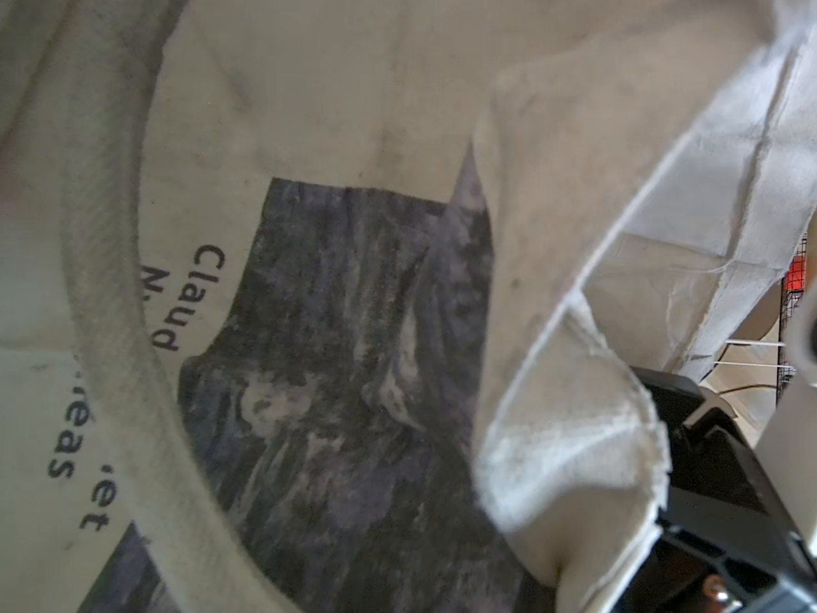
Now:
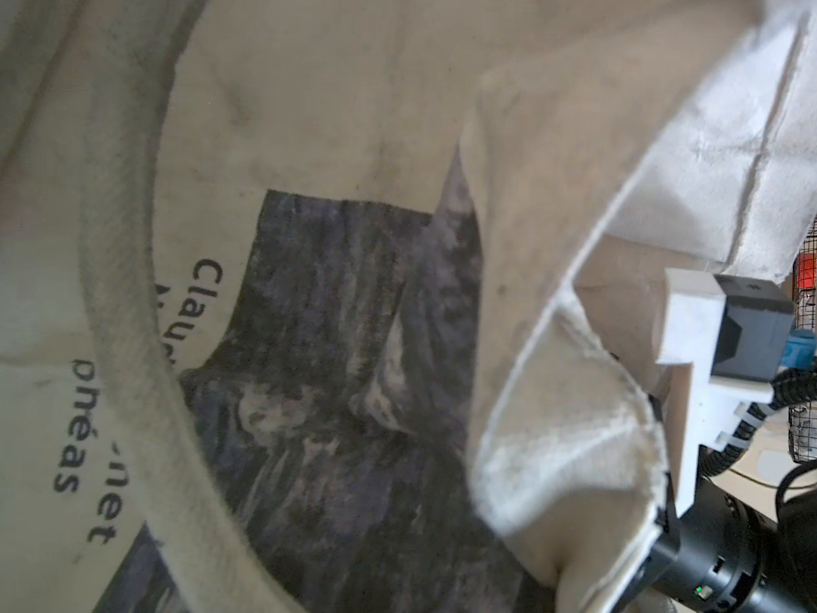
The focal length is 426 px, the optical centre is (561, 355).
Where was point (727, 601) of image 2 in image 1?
moved
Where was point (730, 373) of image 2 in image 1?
moved
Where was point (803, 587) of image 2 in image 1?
moved
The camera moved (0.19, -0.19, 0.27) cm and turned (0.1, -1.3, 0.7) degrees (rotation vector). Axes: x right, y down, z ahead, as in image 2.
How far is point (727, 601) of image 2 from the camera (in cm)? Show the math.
Match in image 1: it moved, so can't triangulate
Estimated depth ≈ 21.3 cm
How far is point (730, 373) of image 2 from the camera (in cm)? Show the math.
Match in image 1: it moved, so can't triangulate
Estimated depth ≈ 15.9 cm
